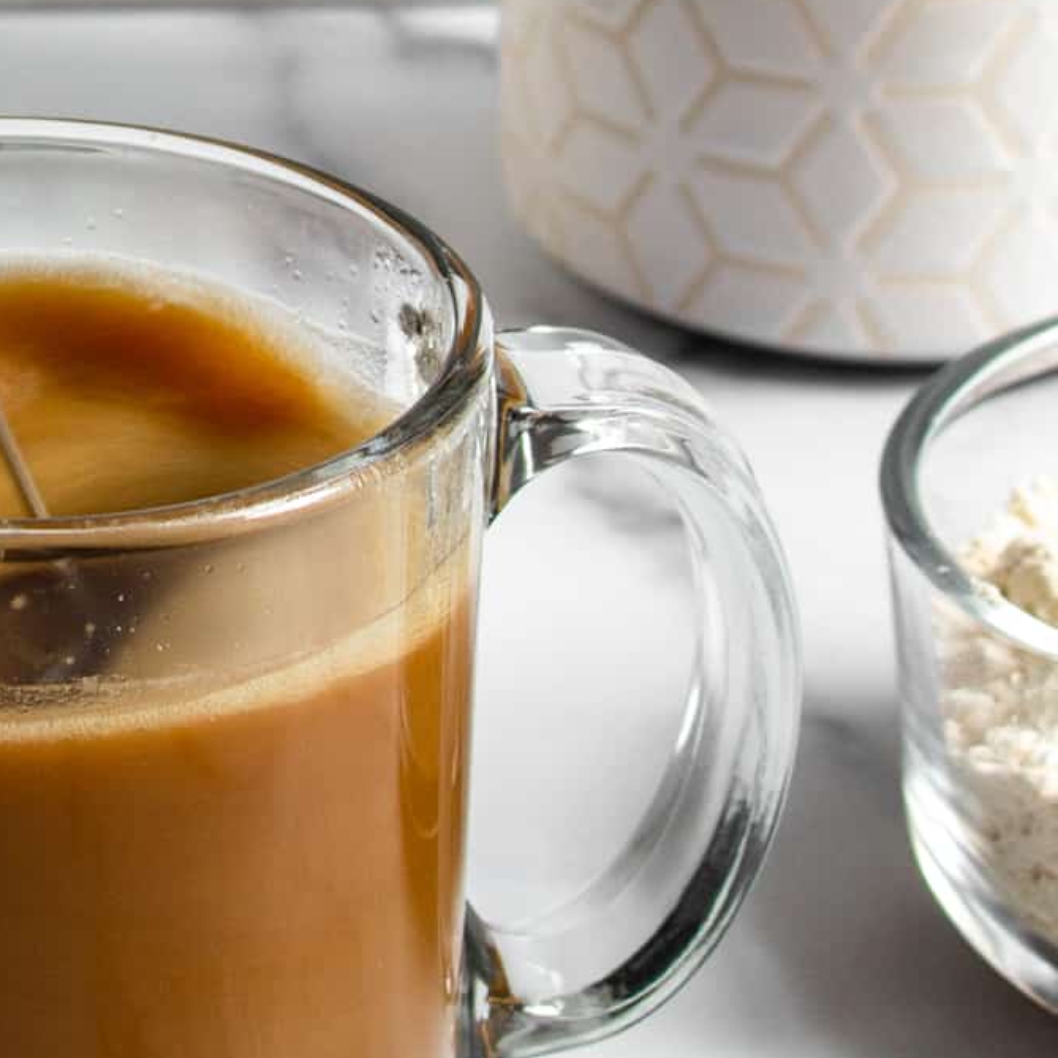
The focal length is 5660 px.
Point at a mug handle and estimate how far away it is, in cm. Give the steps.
Pixel: (712, 723)
Opposite edges: (638, 1019), (666, 370)
Apparent size = √((666 - 638)² + (1019 - 370)²) = 650 px
True size ≈ 5.9 cm
Distance = focal length · true size / apparent size = 5660 · 5.9 / 650 = 51.4 cm
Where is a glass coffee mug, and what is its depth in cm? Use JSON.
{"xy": [60, 816], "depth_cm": 45.1}
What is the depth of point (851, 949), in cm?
55.2
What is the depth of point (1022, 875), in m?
0.525
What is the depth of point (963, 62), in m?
0.621
